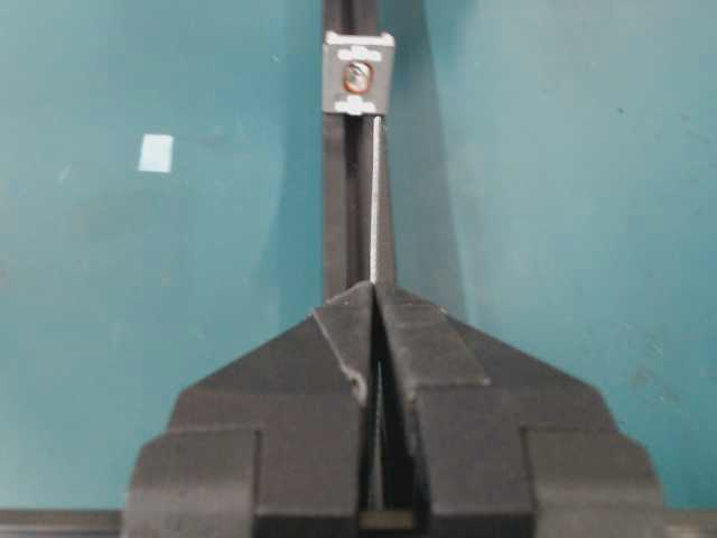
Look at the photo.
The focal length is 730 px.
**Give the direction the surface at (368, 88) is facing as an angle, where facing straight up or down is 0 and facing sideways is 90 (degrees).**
89

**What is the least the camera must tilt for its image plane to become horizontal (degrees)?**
34

